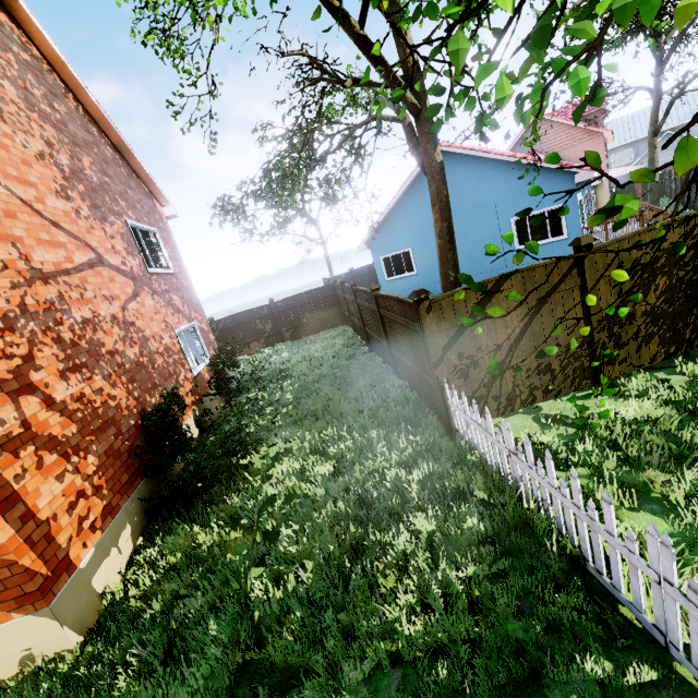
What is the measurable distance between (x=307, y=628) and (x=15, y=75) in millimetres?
9904

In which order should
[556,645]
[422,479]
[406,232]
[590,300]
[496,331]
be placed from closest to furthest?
1. [590,300]
2. [556,645]
3. [422,479]
4. [496,331]
5. [406,232]

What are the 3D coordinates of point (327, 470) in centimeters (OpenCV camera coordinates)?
(-37, 212, 610)

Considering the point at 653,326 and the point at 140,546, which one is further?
the point at 653,326

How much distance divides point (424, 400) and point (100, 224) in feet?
26.0

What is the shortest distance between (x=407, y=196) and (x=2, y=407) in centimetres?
1749

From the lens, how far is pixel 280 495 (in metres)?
5.56

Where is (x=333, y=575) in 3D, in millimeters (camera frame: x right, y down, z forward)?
(-174, 2494, 3846)

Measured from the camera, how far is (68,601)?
4.02 m

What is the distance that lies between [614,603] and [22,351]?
697cm

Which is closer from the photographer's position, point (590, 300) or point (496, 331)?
point (590, 300)

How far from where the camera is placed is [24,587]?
3.69 meters

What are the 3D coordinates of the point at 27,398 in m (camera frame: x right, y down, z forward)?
(-4.02, 0.62, 4.37)

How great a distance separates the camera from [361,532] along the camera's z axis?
14.0ft

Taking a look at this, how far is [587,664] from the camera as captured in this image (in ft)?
8.57

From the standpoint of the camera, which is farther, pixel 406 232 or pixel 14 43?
pixel 406 232

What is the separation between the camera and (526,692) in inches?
96.8

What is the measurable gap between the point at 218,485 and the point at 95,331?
350cm

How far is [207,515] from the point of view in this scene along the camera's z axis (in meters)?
5.89

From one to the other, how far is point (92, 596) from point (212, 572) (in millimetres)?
1420

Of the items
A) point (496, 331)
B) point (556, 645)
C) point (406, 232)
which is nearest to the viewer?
point (556, 645)

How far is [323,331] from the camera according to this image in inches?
721

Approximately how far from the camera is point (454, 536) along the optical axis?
12.8 ft
